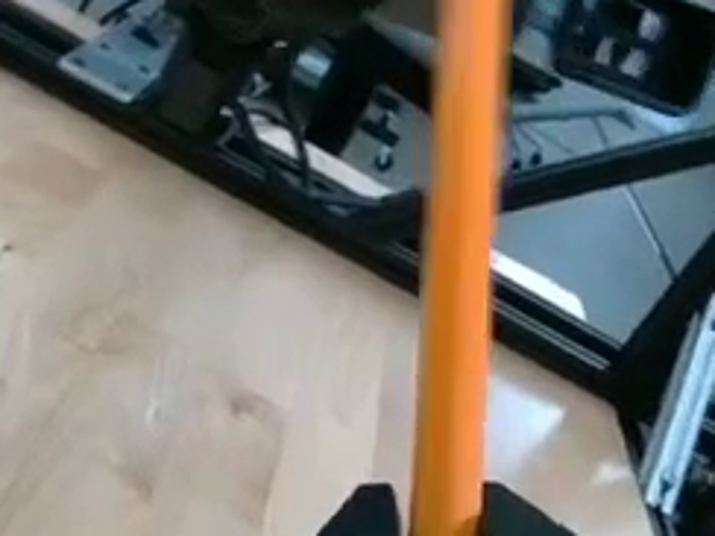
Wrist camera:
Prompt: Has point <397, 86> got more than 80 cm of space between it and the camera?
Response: Yes

